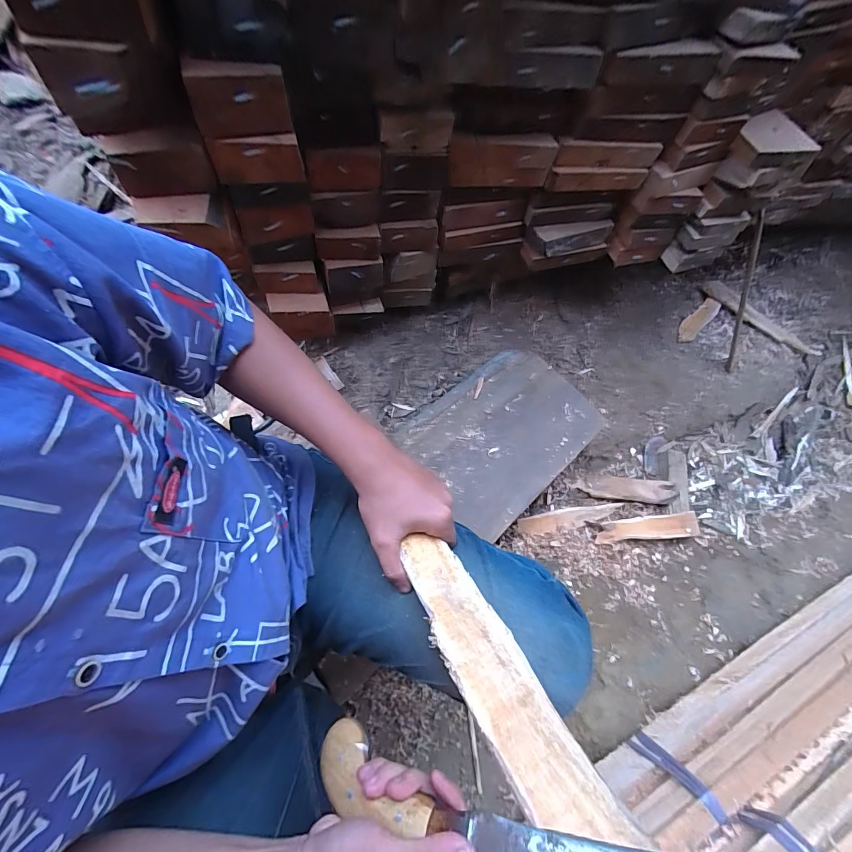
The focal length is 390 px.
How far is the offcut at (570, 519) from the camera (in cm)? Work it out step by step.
Endpoints: (517, 529), (624, 503)
Real span ≈ 27.9 cm
Span in the image = √((624 - 517)² + (529 - 503)²) = 110 px
Depth = focal length · real span / span in the image = 390 · 27.9 / 110 = 98.9 cm
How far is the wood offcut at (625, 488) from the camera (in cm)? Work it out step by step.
Endpoints: (572, 485), (677, 494)
Real span ≈ 27.2 cm
Span in the image = √((677 - 572)² + (494 - 485)²) = 105 px
Depth = focal length · real span / span in the image = 390 · 27.2 / 105 = 101.0 cm
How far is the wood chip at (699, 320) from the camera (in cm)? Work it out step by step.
Endpoints: (715, 300), (677, 341)
Real span ≈ 16.5 cm
Span in the image = √((715 - 677)² + (341 - 300)²) = 56 px
Depth = focal length · real span / span in the image = 390 · 16.5 / 56 = 114.9 cm
